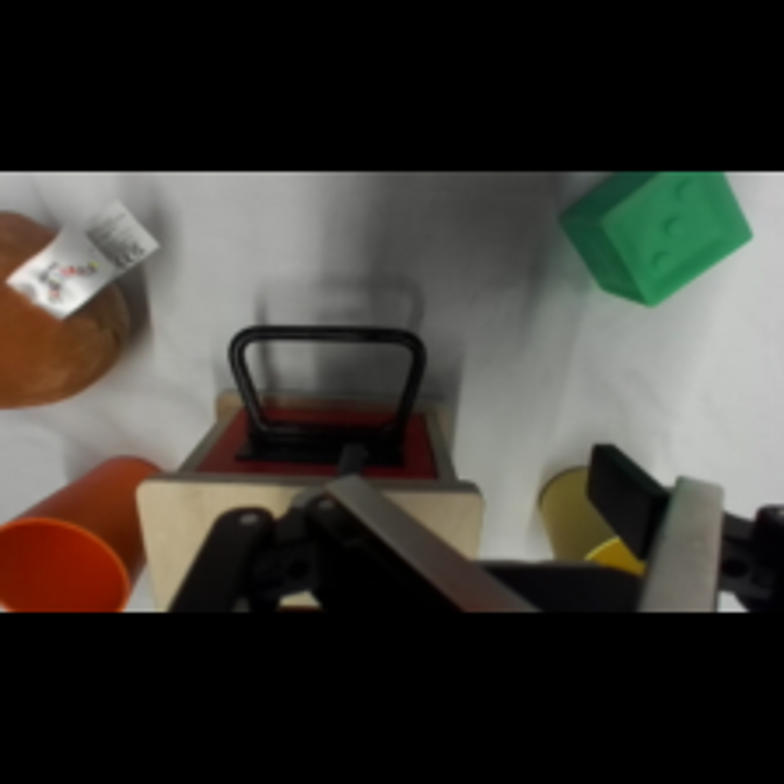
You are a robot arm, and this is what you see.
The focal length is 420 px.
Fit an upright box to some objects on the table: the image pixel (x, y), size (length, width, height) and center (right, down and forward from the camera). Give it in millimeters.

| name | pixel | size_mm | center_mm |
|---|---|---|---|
| green block | [642, 236] | [60, 60, 53] | [135, -90, 230] |

